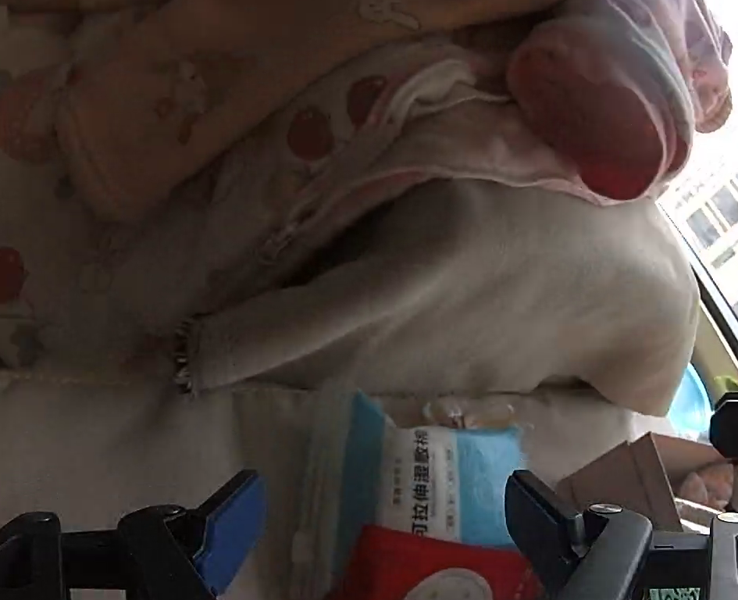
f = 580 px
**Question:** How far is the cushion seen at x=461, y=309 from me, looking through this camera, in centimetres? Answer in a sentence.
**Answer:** The depth is 24.7 cm.

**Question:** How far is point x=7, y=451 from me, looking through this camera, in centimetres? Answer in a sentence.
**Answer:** The depth is 18.4 cm.

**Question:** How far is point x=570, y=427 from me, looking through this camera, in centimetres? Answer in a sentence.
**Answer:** The depth is 37.9 cm.

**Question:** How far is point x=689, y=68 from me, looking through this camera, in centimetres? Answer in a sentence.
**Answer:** The depth is 28.6 cm.

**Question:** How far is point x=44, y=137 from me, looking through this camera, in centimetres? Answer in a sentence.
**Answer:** The depth is 26.1 cm.

